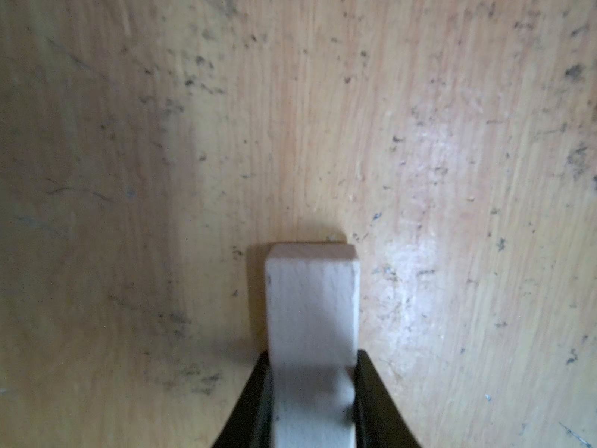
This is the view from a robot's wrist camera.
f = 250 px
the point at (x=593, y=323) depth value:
9.8 cm
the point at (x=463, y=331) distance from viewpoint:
9.8 cm
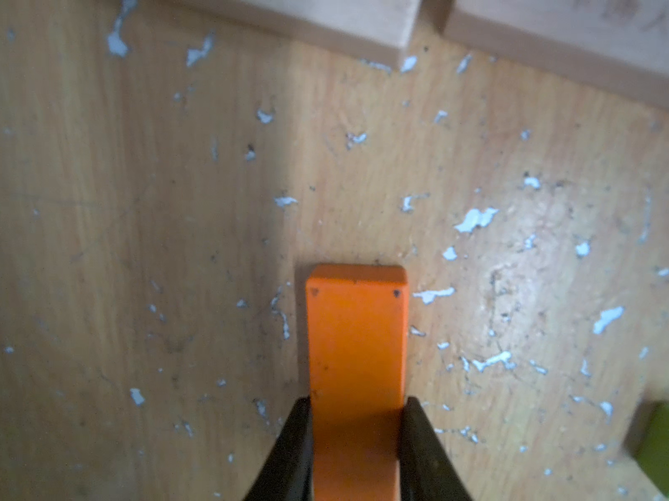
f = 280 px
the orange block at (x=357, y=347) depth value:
7.9 cm
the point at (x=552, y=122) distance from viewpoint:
7.0 cm
